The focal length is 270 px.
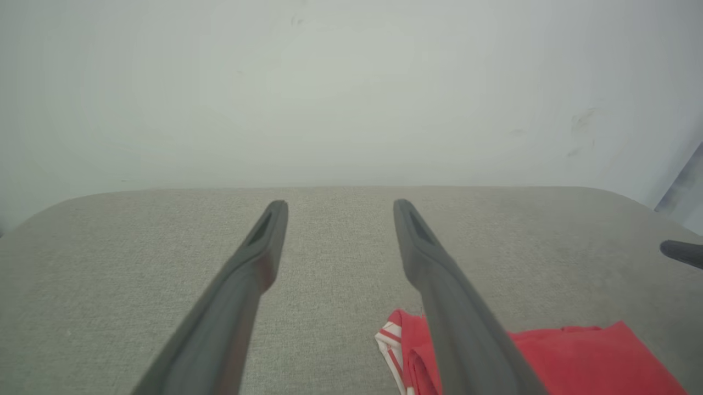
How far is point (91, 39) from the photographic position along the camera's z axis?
45.6 cm

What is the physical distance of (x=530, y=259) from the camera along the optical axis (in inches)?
12.87

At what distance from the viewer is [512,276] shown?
0.30m

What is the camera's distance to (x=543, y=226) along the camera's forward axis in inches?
15.68

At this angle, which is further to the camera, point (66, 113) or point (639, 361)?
point (66, 113)

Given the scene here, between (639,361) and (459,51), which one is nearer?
(639,361)

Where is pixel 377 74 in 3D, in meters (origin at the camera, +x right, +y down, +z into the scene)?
(0.057, -0.234, 0.559)

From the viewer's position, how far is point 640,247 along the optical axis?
14.66 inches

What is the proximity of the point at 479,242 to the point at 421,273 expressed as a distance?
0.31 m

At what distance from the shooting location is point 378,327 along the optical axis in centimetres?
23.8

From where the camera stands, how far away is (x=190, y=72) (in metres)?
0.51

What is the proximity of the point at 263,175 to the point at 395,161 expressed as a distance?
318 mm

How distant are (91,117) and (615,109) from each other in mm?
1238

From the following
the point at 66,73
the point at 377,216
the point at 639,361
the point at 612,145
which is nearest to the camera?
the point at 639,361

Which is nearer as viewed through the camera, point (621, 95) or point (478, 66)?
point (478, 66)

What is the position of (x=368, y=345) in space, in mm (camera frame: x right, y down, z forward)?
(16, 134, 224)

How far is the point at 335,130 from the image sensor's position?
605 millimetres

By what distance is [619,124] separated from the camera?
710 millimetres

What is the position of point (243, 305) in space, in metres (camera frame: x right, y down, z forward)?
(-0.025, 0.028, 0.063)

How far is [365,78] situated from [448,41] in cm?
18.6

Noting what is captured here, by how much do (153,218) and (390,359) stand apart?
349mm

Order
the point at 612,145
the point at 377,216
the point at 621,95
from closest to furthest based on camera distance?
the point at 377,216 < the point at 621,95 < the point at 612,145

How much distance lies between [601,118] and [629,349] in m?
0.74
